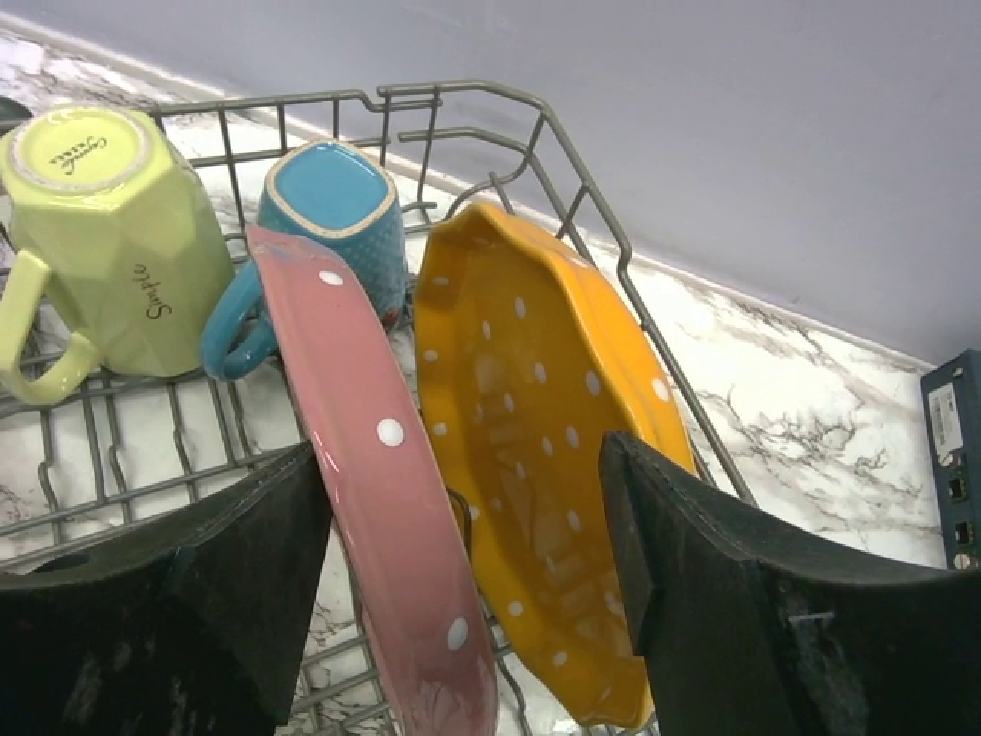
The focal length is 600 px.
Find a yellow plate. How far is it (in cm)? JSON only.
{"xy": [537, 361], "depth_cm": 21.6}
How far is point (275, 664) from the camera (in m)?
0.11
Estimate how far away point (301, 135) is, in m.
0.42
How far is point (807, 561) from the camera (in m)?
0.07
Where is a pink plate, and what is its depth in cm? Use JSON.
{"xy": [403, 545], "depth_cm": 11.8}
